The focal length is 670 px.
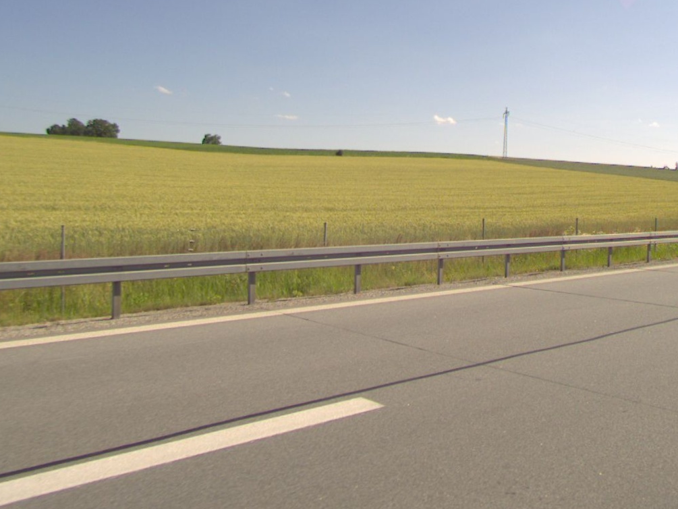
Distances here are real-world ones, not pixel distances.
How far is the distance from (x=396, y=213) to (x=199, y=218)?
45.2 feet

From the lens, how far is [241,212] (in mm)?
34721

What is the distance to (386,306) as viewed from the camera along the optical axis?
9.65 metres

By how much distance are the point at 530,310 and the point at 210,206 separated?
97.5 ft

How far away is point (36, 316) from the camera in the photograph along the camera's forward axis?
9799mm

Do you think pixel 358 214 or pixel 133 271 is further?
pixel 358 214

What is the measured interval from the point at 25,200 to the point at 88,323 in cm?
3039

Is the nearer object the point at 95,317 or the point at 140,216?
the point at 95,317

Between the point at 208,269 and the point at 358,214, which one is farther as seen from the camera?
the point at 358,214

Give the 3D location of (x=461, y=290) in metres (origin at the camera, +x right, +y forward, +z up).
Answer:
(2.08, 11.28, -0.58)

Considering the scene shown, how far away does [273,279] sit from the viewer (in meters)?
12.5

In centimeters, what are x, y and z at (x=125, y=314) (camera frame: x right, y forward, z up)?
(-292, 957, -78)

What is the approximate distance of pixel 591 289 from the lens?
37.2 ft

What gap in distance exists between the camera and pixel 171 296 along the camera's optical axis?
11430 millimetres

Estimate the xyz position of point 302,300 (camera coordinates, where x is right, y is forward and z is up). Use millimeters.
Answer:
(-540, 10394, -668)

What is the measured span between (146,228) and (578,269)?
1717 centimetres

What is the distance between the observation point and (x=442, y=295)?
10809 millimetres

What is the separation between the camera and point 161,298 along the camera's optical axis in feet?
36.2

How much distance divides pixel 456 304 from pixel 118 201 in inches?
1267

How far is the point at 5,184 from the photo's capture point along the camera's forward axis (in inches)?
1838

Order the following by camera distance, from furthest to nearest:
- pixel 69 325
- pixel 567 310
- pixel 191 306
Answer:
pixel 191 306, pixel 567 310, pixel 69 325

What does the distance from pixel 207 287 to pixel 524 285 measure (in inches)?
219

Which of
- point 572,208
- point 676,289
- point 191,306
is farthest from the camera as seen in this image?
point 572,208
